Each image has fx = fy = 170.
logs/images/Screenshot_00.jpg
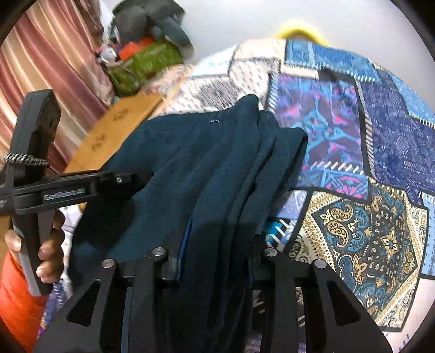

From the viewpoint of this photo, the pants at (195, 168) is 137 mm away.
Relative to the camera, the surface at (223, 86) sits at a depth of 340 mm.
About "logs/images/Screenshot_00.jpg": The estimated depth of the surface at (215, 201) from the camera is 107 mm.
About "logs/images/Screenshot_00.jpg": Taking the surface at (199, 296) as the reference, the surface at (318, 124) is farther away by 166 mm.
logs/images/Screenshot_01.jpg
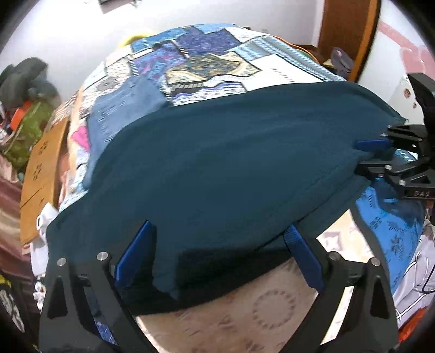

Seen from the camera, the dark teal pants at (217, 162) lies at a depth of 155 mm.
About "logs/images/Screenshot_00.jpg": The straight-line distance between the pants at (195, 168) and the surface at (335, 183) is 154 mm.
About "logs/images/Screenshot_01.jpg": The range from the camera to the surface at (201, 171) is 150 mm.
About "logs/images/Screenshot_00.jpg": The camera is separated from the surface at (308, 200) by 155 mm.
